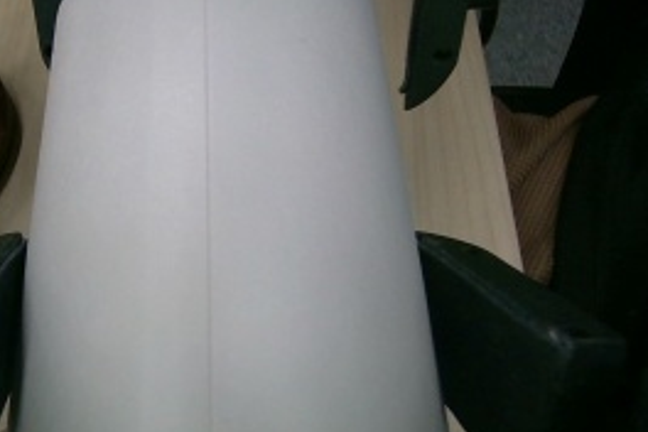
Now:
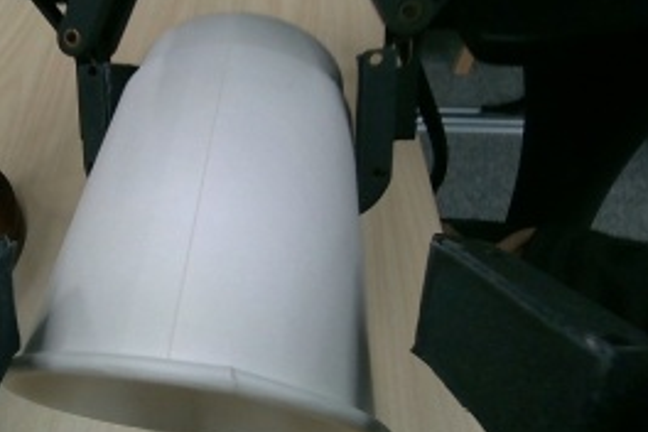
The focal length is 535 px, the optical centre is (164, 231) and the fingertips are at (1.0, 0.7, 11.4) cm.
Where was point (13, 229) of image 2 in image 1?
[7, 130]
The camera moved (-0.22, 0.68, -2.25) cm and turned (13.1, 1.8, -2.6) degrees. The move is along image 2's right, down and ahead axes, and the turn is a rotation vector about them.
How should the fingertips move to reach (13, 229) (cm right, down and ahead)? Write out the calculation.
Same point in image 1: (7, 130)
Lens distortion: small
Corrected for the turn = (7, 130) rotated by (-13.1, -1.8, 2.6) degrees = (-7, 246)
Disparity in x = -7 - 13 = -20 px
Pixels from centre = -7 - 164 = -171 px
Depth = (focal length * move right - pixels from centre * move ahead) / disparity = (535 * (-0.22) - (-171) * (-2.25)) / (-20) = (-117.7 - 384.75) / (-20) = -502.45 / (-20) = 25.1 cm
Right of the camera = (x - centre x) * depth / focal length = (13 - 164) * 25.1 / 535 = -7.1 cm
Down from the camera = (y - centre y) * depth / focal length = (229 - 231) * 25.1 / 535 = -0.1 cm
Offset = (right, down, depth) - fingertips = (-7.1, -0.1, 25.1) - (1.0, 0.7, 11.4) = (-8.1, -0.8, 13.7) cm
Between the fingers? no
